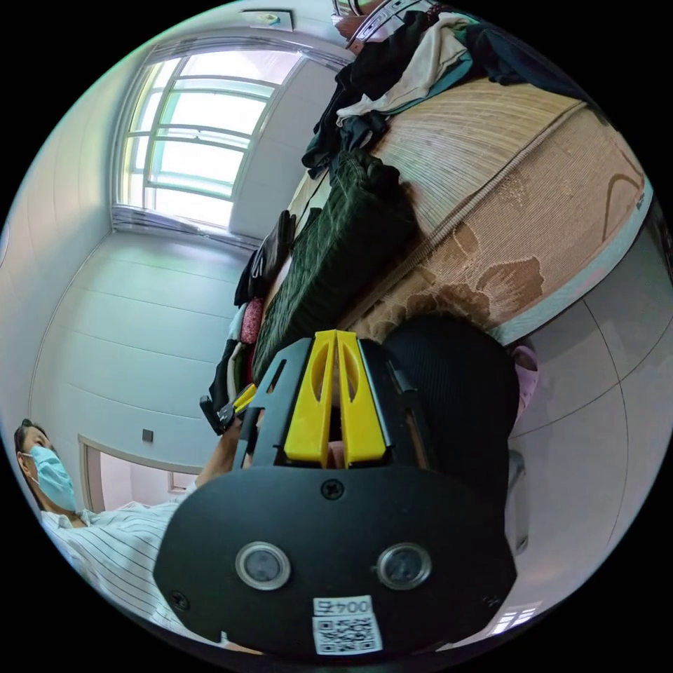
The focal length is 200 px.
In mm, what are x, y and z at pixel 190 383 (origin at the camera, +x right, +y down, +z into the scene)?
(-1645, 452, 1796)

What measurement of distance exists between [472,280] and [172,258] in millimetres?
3444

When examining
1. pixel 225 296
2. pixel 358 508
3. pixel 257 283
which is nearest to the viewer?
pixel 358 508

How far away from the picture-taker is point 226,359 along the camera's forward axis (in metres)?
1.142

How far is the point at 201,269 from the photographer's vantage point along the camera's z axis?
2365 millimetres

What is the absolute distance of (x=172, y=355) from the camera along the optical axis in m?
1.777

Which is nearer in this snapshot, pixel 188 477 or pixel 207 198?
pixel 188 477

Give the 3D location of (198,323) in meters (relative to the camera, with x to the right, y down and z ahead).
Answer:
(-1.762, -0.246, 2.099)

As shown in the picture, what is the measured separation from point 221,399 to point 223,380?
4.60 inches

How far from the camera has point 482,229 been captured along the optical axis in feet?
0.536

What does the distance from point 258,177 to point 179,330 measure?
2.192 meters

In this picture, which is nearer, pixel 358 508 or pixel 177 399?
pixel 358 508

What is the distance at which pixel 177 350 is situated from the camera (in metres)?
1.834

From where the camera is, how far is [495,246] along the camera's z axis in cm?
16.6

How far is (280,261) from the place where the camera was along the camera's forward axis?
1.053 metres

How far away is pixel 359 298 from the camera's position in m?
0.313

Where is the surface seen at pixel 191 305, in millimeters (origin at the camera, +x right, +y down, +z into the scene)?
(-1917, -494, 2129)

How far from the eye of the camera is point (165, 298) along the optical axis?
6.336 ft

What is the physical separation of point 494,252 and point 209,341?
2.612 meters

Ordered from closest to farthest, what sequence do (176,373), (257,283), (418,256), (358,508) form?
(358,508) → (418,256) → (257,283) → (176,373)

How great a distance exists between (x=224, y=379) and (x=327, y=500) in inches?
49.69

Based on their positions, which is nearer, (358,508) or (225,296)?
(358,508)

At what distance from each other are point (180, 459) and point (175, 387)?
0.779m
